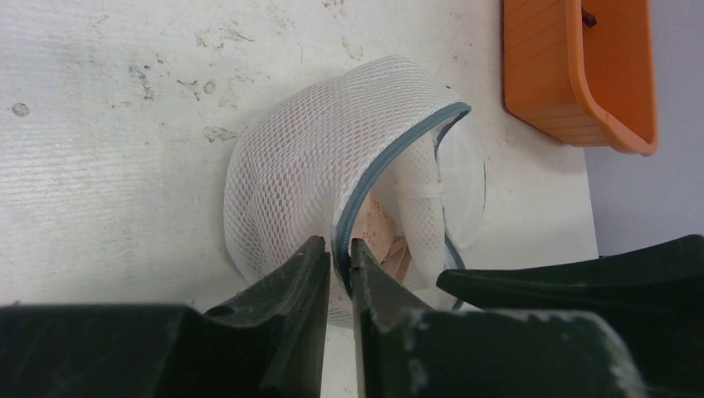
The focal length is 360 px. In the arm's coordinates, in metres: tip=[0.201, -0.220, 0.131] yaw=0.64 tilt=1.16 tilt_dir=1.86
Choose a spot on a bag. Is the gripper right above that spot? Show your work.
Bag: pixel (290, 166)
Going straight down, the gripper lands at: (232, 248)
Gap right in the picture: about -0.008 m, ignoring height (the point only appears right of the landing spot because of the viewpoint)
Gap up in the picture: about 0.037 m
Picture right, in the arm's axes = (cos(yaw), sin(yaw)) = (cos(0.64), sin(0.64)) = (0.802, 0.597)
Picture up, in the arm's axes = (-sin(yaw), cos(yaw)) = (-0.597, 0.802)
Move = gap right * picture right + gap up * picture up = -0.008 * (0.802, 0.597) + 0.037 * (-0.597, 0.802) = (-0.029, 0.025) m
Target = tip + move = (0.201, -0.220) + (-0.029, 0.025) = (0.172, -0.195) m
Length of the move = sqrt((-0.029)^2 + 0.025^2) = 0.038 m
Lined up (within 0.02 m)? 0.038 >= 0.02, so no
